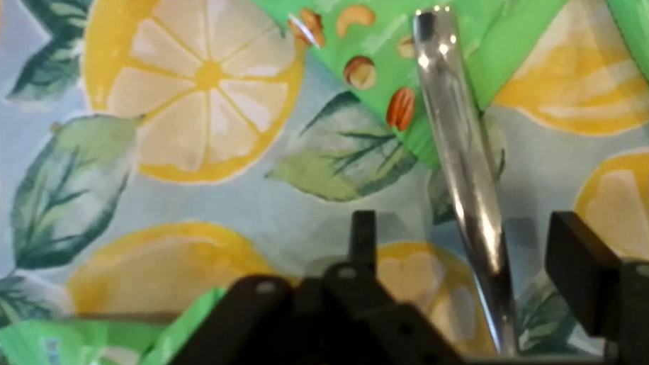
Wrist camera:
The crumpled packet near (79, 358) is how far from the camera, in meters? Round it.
0.15 meters.
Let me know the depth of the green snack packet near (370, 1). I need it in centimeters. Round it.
17 centimeters.
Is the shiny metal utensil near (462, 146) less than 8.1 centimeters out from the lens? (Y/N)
N.
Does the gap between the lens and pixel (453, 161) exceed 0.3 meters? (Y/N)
N.
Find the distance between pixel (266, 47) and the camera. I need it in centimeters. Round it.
19 centimeters.
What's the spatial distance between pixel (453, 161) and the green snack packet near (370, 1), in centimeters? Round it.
6 centimeters.
